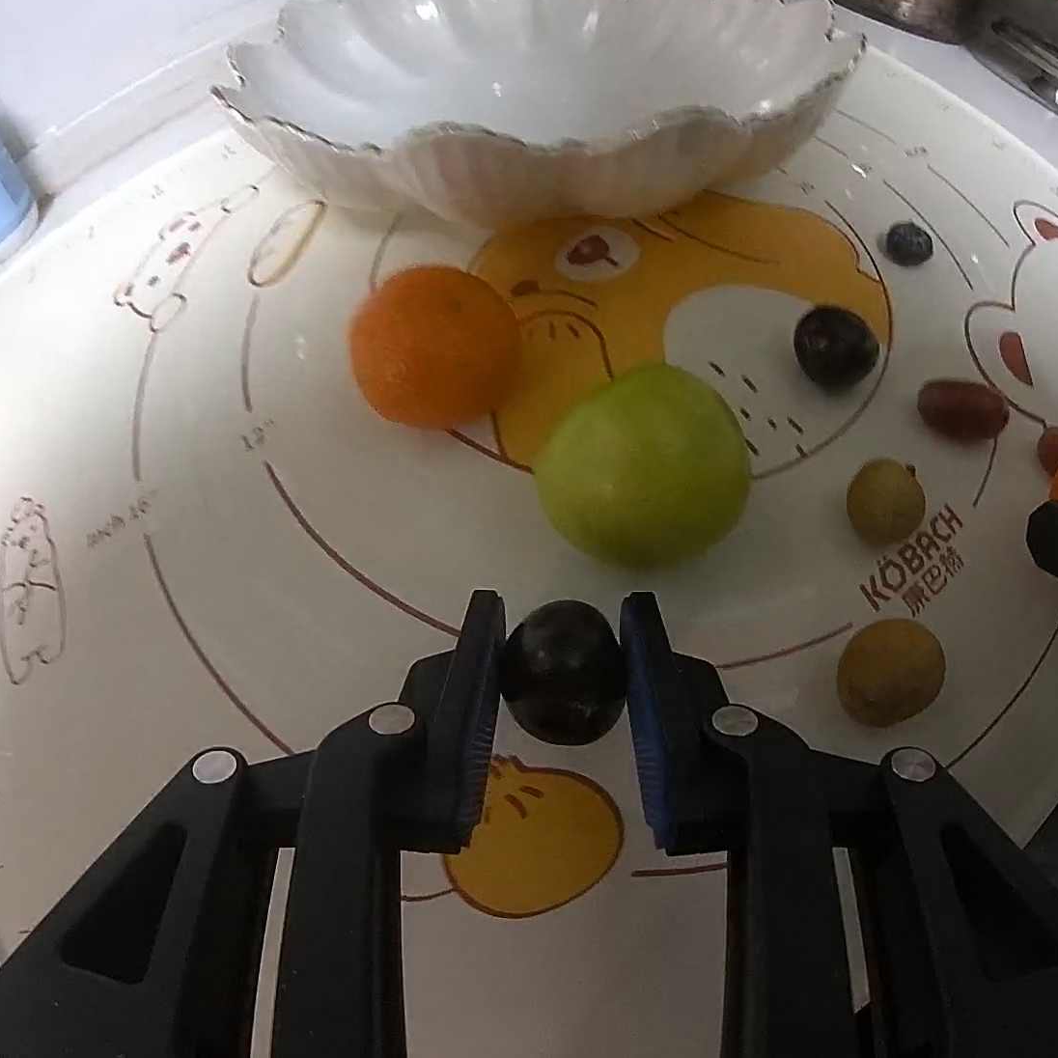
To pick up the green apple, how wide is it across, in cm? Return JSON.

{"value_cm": 4.7}

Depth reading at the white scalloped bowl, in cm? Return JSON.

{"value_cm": 27.0}

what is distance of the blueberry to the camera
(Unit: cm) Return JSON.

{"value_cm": 19.6}

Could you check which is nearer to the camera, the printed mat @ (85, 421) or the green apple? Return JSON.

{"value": "green apple"}

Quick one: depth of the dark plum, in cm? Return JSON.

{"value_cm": 10.6}

